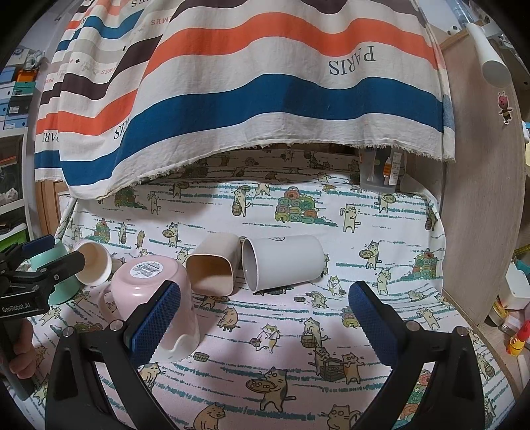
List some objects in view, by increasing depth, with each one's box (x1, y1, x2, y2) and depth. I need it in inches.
- cartoon figure sticker: [139, 362, 162, 391], 5.4 in
- pink mug: [98, 255, 200, 362], 5.6 in
- cartoon figure sticker: [245, 366, 296, 412], 5.7 in
- cartoon figure sticker: [250, 323, 282, 354], 8.5 in
- cartoon figure sticker: [217, 307, 239, 332], 9.1 in
- white cup: [242, 235, 325, 292], 10.5 in
- clear plastic container: [360, 147, 405, 194], 12.0 in
- beige cup: [186, 233, 241, 296], 12.7 in
- cartoon figure sticker: [232, 185, 251, 217], 14.3 in

